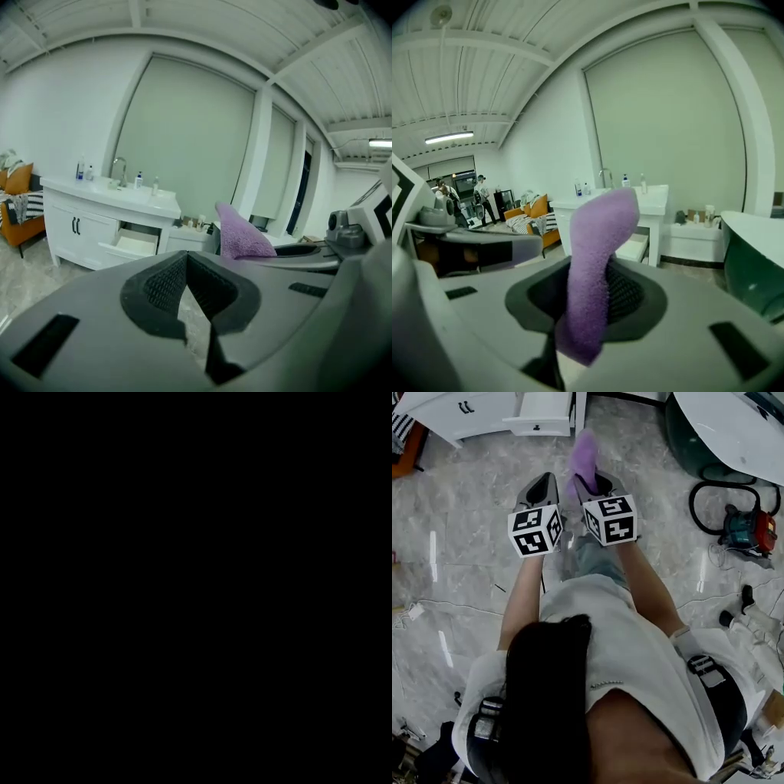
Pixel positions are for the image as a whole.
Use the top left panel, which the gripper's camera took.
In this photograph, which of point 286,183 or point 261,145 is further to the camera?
point 286,183

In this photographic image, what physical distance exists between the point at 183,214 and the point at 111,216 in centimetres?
86.2

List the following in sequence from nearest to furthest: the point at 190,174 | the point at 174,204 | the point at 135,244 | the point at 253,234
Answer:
the point at 253,234, the point at 135,244, the point at 174,204, the point at 190,174

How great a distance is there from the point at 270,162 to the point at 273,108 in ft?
2.882

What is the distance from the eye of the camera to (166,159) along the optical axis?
3.886 feet

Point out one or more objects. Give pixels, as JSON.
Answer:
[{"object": "white vanity cabinet", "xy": [77, 223]}]

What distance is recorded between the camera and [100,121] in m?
0.773

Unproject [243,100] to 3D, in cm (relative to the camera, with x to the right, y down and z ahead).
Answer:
(68.5, -130.2, 127.5)

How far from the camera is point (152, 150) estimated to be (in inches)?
44.31

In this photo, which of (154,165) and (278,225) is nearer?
(154,165)

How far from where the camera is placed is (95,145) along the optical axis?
0.805 m

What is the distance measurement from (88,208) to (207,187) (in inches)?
46.02

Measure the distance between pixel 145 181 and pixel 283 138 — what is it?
6.991 feet

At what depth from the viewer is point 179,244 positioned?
3.958ft

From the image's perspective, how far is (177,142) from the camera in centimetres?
117.8

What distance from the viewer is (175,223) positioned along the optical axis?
122.1 cm

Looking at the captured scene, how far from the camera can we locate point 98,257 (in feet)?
1.922

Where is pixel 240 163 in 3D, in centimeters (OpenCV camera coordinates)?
(57.1, -41.7, 142.9)
